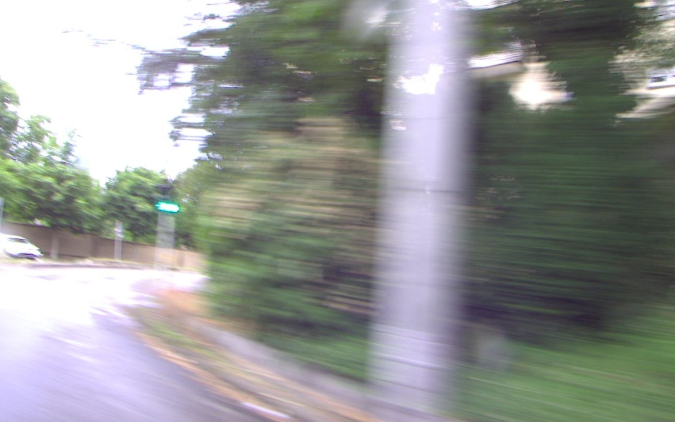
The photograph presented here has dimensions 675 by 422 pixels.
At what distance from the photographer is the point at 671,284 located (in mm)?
6444

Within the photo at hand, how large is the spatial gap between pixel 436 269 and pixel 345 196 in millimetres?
1907

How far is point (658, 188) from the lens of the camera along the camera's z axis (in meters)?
5.32

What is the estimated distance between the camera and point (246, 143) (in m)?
7.19

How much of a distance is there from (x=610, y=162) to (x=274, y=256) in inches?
134

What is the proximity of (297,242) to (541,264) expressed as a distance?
2.43 m

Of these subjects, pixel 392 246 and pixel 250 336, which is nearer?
pixel 392 246

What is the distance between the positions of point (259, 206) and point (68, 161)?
40588 mm

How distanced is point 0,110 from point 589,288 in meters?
66.7

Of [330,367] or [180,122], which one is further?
[180,122]

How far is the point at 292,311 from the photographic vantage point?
638 centimetres

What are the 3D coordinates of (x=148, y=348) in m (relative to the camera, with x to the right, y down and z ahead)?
(-2.85, 1.98, 8.22)

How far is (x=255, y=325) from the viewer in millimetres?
7300

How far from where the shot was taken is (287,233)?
615cm

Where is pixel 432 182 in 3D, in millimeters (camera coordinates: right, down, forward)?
(804, -228, 5004)

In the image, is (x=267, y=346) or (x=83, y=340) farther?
(x=83, y=340)

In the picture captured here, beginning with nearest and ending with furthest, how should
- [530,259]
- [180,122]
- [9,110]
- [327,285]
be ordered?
[530,259], [327,285], [180,122], [9,110]

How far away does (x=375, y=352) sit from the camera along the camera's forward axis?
546cm

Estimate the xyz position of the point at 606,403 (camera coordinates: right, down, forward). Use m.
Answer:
(1.90, 1.31, 4.04)

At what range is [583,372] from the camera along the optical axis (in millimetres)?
4607

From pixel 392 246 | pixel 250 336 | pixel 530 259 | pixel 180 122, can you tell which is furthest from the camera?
pixel 180 122

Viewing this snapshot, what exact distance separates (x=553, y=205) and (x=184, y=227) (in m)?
51.0

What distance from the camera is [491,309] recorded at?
548cm
